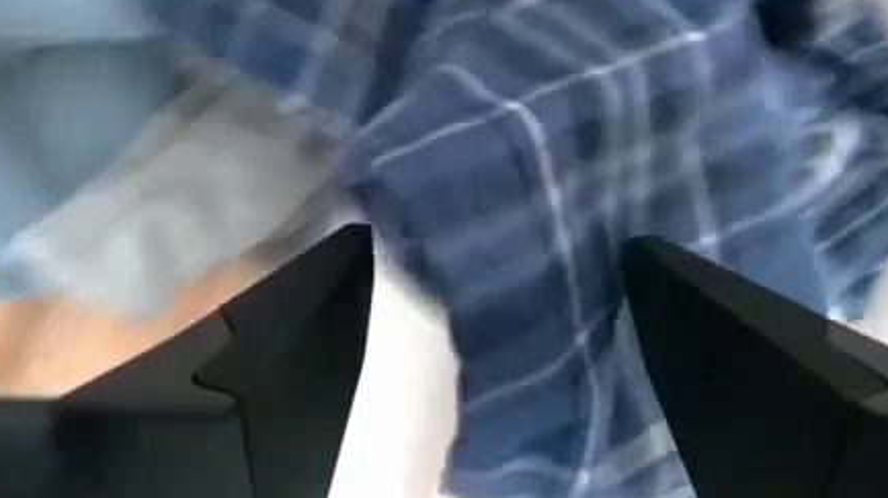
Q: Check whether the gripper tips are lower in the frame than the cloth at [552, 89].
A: Yes.
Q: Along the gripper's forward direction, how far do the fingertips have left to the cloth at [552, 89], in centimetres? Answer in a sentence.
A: To be level with the cloth at [552, 89], the gripper must still advance 1.0 centimetres.
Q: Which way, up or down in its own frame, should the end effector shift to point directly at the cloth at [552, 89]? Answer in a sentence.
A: In the gripper's own frame, the vertical direction toward the cloth at [552, 89] is up.
